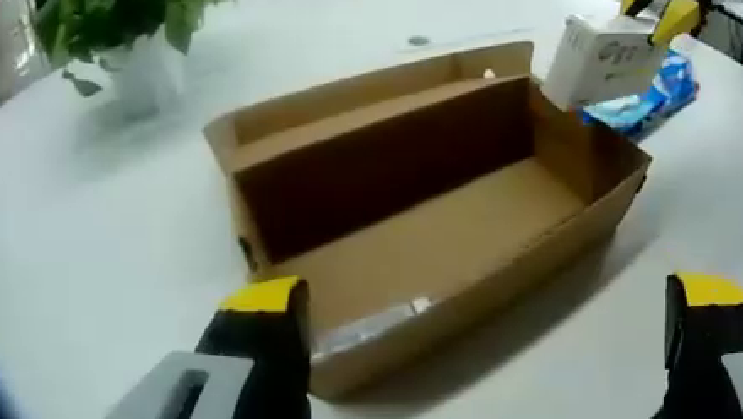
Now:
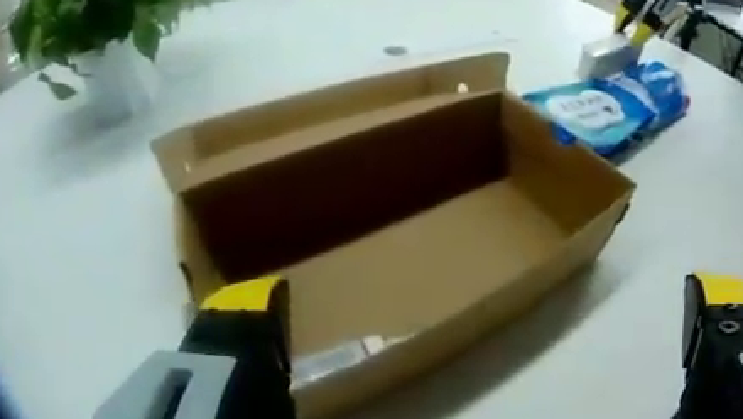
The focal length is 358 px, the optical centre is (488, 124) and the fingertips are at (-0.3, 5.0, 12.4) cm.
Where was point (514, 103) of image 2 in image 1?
[539, 87]
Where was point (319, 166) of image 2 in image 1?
[365, 146]
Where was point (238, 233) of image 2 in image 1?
[286, 213]
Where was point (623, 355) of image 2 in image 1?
[642, 316]
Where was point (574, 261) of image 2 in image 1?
[594, 230]
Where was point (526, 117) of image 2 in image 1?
[550, 100]
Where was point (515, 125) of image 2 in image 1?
[541, 108]
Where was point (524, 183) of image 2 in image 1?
[548, 160]
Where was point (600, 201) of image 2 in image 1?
[618, 175]
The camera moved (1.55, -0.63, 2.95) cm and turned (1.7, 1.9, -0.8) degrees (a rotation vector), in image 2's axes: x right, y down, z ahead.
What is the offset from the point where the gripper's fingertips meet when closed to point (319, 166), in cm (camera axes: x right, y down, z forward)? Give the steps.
Same point in image 1: (365, 146)
Lens distortion: too large to triangulate
Depth by eye: about 24.1 cm
Right of the camera: about -12.4 cm
Down from the camera: about 3.1 cm
Offset = (right, down, depth) - fingertips = (-12.4, 3.1, 24.1) - (-0.3, 5.0, 12.4) = (-12.1, -1.9, 11.7) cm
Is that point where the fingertips would close? no
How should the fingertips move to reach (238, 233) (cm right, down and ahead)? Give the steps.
Same point in image 1: (286, 213)
Lens distortion: too large to triangulate
Depth by eye: about 21.0 cm
Right of the camera: about -18.6 cm
Down from the camera: about 8.2 cm
Offset = (right, down, depth) - fingertips = (-18.6, 8.2, 21.0) - (-0.3, 5.0, 12.4) = (-18.3, 3.2, 8.6) cm
Is that point where the fingertips would close? no
